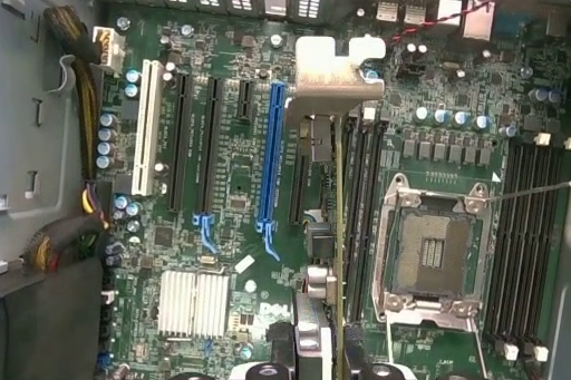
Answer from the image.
Question: To find the CPU socket in the image after spotting the silver heatsink, should I look left or right?
Answer: Right

Question: If this photo were printed across a two-page spread, which page would the silver heatsink be on, right or left?
Answer: Left

Question: Is the CPU socket more or less of a hazard to an arm working on the left side of the view than to one on the right?
Answer: Less

